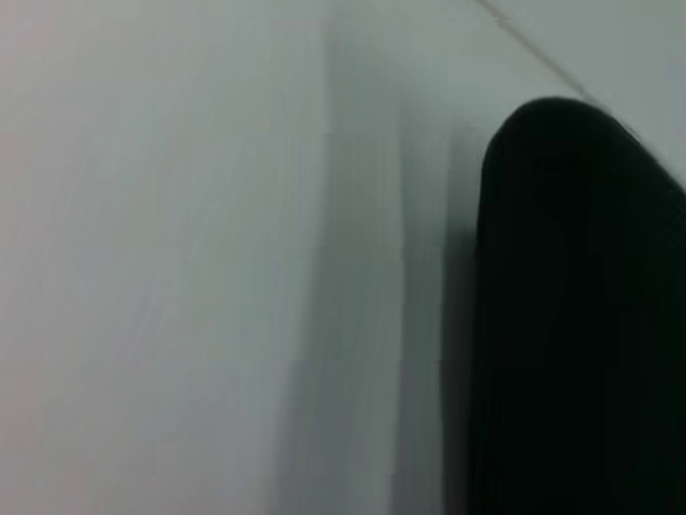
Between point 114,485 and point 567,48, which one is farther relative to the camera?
point 567,48

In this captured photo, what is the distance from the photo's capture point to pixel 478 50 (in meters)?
0.313

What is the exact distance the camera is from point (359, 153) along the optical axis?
24.8 cm

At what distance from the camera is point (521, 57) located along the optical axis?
334 millimetres

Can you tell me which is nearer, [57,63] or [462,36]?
[57,63]

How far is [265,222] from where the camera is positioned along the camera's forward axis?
21.4cm

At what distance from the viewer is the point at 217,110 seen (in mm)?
215

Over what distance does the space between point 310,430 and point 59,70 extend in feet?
0.259

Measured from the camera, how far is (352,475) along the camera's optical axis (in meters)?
0.208

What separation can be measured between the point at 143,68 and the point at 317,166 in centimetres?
4.7

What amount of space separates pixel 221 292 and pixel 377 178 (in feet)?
0.211

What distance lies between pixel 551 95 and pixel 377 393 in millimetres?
154

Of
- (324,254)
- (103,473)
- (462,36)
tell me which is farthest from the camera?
(462,36)

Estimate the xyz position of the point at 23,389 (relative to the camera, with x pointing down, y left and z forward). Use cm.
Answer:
(1.9, 4.6, 16.1)

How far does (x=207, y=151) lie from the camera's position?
209 mm

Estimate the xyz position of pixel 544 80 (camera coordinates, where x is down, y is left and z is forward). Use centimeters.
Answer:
(-5.6, -6.4, 34.0)

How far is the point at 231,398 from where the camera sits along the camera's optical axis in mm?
191
